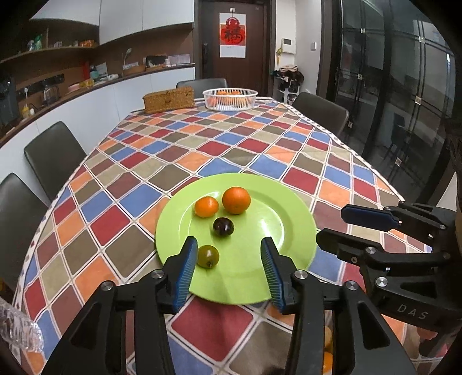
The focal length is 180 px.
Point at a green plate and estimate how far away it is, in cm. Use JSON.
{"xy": [276, 214], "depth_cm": 26.5}
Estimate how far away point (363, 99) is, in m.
1.050
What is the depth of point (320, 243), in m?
0.122
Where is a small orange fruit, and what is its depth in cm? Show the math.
Position in the image: (236, 198)
Endpoints: (226, 209), (246, 190)
Apparent size = √((246 − 226)² + (209 − 190)²) = 28 px
Physical size ≈ 4.0 cm
Depth = focal length × physical size ÷ apparent size = 180 × 4.0 ÷ 28 = 25.7 cm
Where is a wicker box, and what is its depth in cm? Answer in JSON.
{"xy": [158, 102], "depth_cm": 72.9}
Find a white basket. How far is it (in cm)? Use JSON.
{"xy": [215, 102], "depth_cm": 73.7}
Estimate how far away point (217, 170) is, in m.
0.361
